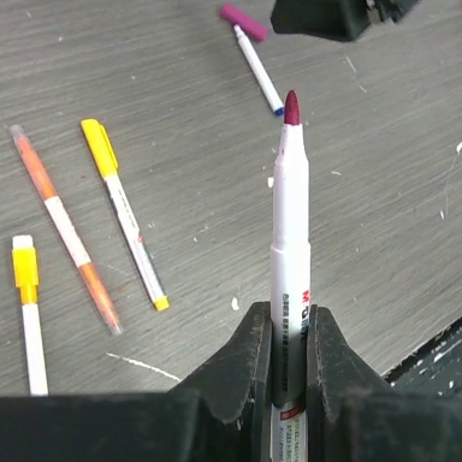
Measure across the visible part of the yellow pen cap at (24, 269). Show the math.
Physical size ~ 4.2 cm
Endpoints: (22, 236), (28, 304)
Size in the image = sqrt((28 - 22)**2 + (304 - 236)**2) = 68 px
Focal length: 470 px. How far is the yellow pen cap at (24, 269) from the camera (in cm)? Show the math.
Depth = focal length * physical size / size in the image = 470 * 4.2 / 68 = 29.0 cm
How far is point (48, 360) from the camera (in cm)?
30.0
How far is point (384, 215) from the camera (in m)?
0.437
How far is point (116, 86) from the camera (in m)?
0.347
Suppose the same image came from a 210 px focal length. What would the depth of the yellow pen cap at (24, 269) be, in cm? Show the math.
Depth = focal length * physical size / size in the image = 210 * 4.2 / 68 = 13.0 cm
